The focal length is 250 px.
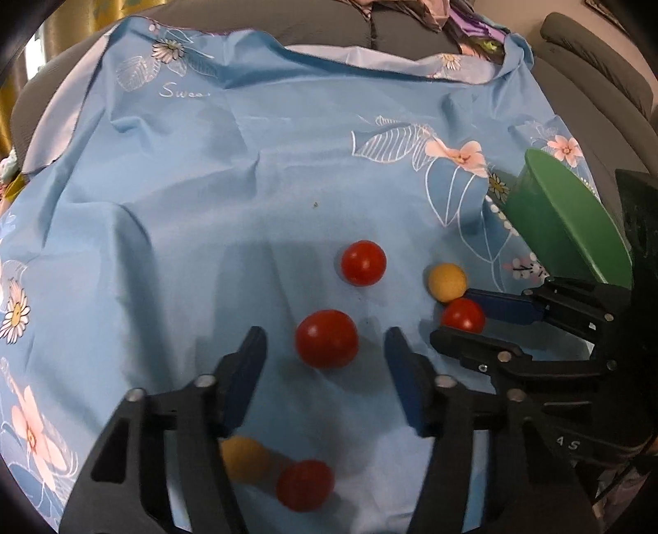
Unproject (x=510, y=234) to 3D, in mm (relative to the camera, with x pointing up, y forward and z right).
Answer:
(27, 163, 145)

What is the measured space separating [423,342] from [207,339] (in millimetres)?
126

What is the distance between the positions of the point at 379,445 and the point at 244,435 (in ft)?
0.231

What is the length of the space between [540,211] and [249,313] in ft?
0.728

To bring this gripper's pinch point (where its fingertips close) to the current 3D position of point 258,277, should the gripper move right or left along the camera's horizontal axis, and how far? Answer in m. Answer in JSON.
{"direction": "left", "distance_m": 0.043}

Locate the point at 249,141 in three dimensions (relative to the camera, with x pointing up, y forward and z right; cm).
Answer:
(11.3, 19.7, -7.2)

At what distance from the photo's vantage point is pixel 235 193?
0.164 meters

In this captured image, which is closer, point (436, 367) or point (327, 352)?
point (327, 352)

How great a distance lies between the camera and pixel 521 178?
0.172 m

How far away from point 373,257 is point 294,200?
0.258 ft

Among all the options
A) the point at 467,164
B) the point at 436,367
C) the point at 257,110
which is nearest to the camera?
the point at 436,367

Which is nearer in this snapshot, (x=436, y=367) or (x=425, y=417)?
(x=425, y=417)

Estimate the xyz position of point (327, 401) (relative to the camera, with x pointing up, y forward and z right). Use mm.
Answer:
(-69, 118, -1)

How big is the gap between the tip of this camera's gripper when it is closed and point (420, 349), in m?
0.058

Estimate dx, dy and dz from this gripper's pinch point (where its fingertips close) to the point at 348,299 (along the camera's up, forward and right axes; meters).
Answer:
(0.016, 0.020, 0.012)

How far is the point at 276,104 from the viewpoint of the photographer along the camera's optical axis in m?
0.268

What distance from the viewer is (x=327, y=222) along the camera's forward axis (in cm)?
17.9

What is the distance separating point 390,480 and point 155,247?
20.3 cm

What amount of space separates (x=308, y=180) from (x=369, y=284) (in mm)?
95

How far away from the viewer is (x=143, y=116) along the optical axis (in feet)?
0.661

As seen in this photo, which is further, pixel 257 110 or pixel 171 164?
pixel 257 110

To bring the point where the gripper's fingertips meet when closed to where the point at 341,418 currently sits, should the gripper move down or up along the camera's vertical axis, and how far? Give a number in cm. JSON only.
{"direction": "down", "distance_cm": 4.3}

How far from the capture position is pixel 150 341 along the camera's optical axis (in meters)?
0.103

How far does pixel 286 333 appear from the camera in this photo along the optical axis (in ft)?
0.443

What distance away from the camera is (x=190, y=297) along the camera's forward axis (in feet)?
0.438

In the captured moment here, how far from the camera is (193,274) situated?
0.141m

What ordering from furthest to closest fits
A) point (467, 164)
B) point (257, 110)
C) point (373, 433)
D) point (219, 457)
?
point (257, 110), point (467, 164), point (373, 433), point (219, 457)
